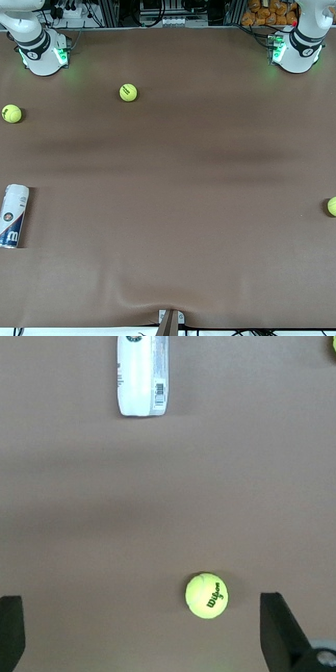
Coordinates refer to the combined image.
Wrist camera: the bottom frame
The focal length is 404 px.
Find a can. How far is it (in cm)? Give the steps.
Pixel: (143, 338)
Opposite edges: (117, 337), (168, 337)
Size in the image = 168 - 117 = 51 px
Real size: about 7.0 cm
Depth = focal length * real size / size in the image = 404 * 7.0 / 51 = 55.5 cm
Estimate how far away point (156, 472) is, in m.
0.648
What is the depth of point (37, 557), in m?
0.675
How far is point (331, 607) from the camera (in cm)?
68.3
